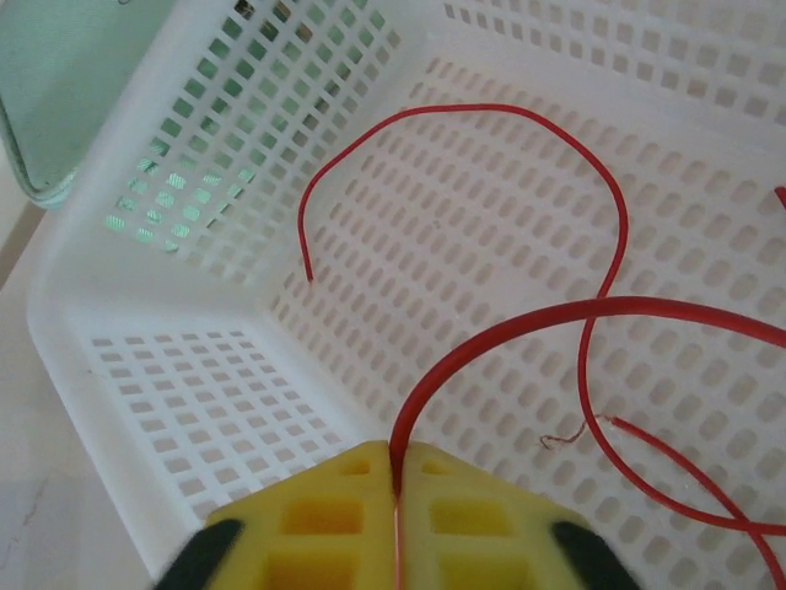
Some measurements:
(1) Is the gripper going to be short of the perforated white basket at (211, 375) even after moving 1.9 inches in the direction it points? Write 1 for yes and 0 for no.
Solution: 1
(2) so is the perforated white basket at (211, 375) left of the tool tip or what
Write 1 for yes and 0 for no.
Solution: 1
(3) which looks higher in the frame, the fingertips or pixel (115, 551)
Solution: the fingertips
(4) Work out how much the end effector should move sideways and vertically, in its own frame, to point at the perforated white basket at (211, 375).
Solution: 3.3 inches left; 2.3 inches down
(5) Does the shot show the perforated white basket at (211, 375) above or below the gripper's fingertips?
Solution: above
